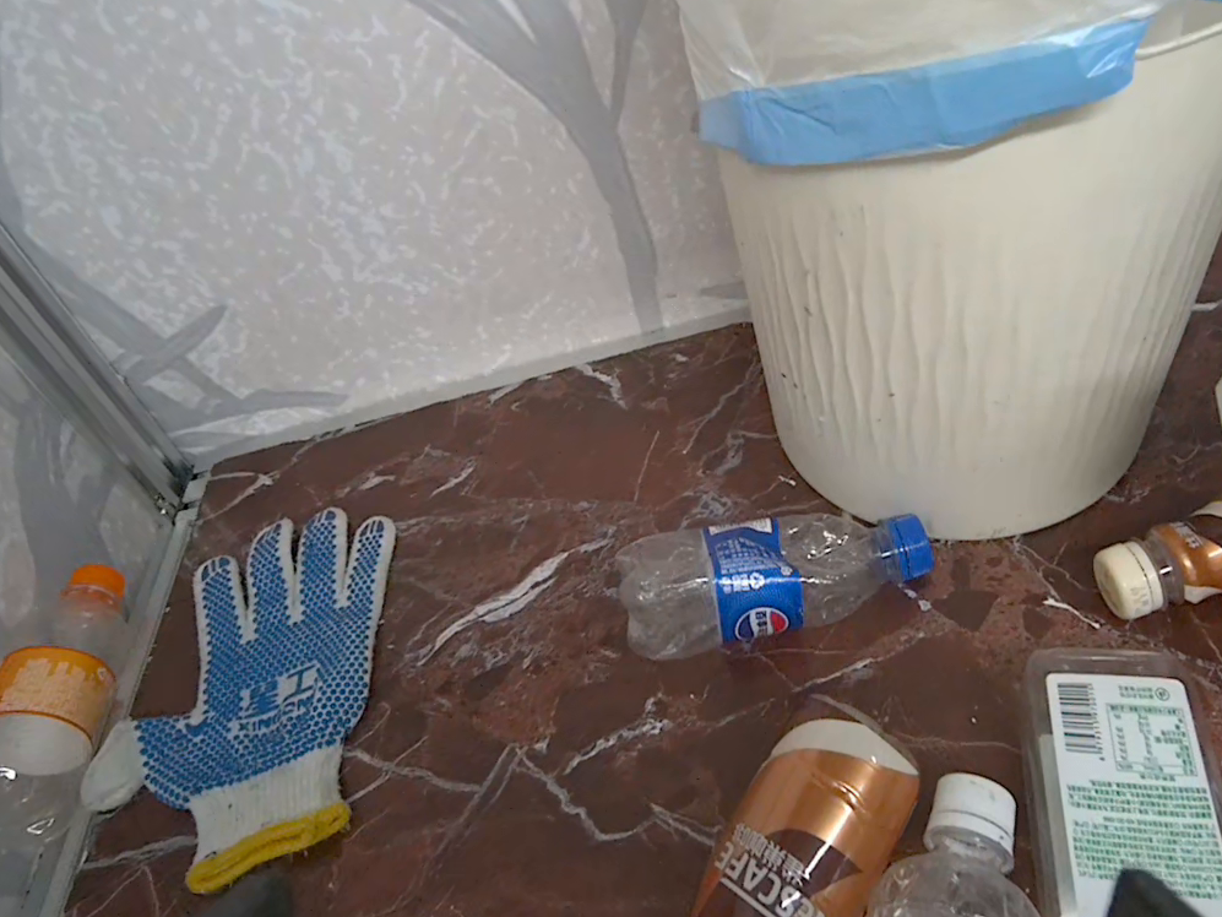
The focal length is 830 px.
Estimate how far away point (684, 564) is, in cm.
40.4
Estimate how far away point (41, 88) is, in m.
0.472
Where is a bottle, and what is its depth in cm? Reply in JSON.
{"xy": [738, 582], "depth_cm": 39.3}
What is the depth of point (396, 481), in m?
0.558
